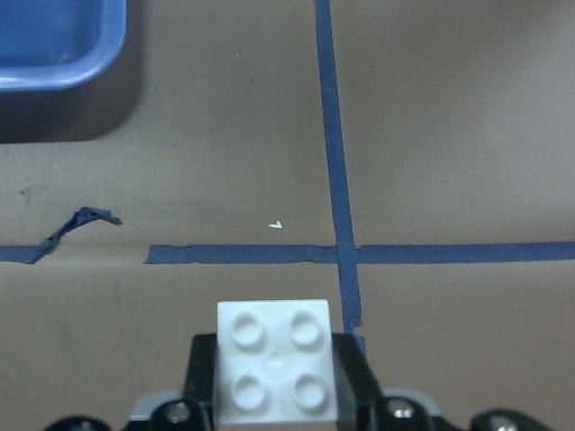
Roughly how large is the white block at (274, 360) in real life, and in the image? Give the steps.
True size ≈ 3.2 cm
Endpoints: (273, 302), (277, 421)
Apparent size = √((277 - 273)² + (421 - 302)²) = 119 px
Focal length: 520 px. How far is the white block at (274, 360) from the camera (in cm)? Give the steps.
Depth = focal length · true size / apparent size = 520 · 3.2 / 119 = 14.0 cm
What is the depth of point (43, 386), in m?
0.248
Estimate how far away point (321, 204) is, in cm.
28.7
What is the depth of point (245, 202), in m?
0.285
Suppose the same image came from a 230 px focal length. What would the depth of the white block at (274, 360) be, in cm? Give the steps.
Depth = focal length · true size / apparent size = 230 · 3.2 / 119 = 6.2 cm
